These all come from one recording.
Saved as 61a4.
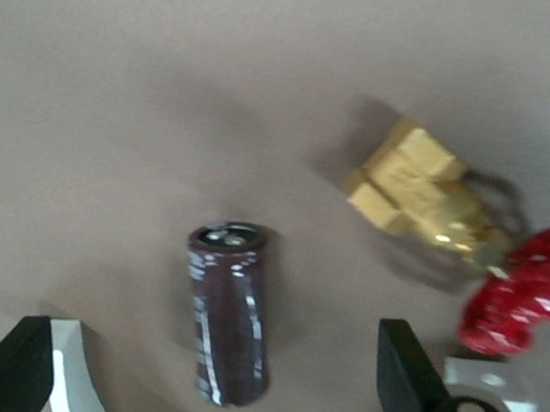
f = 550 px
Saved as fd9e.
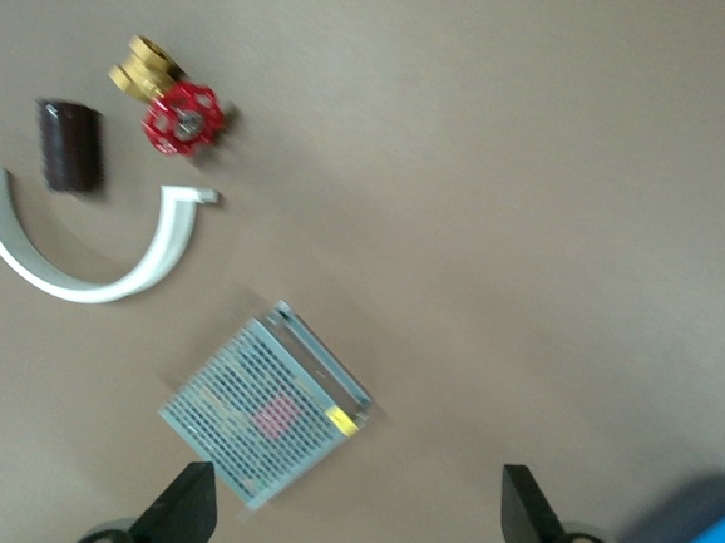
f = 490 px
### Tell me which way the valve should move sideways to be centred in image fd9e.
Right.

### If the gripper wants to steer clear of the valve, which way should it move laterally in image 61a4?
Left.

